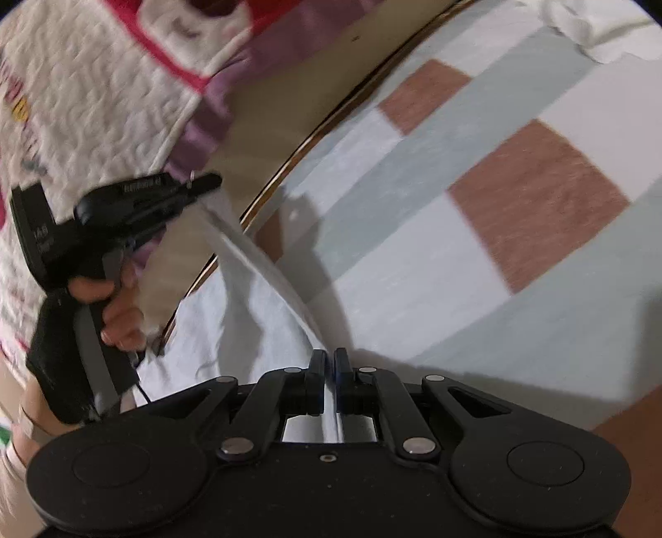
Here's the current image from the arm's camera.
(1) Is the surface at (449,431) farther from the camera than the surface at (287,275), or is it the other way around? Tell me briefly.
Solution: Farther: the surface at (287,275)
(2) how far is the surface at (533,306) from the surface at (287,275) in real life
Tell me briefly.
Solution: Best guess: 166 mm.
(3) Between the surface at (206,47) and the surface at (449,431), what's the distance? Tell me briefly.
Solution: About 303 mm, straight-line.
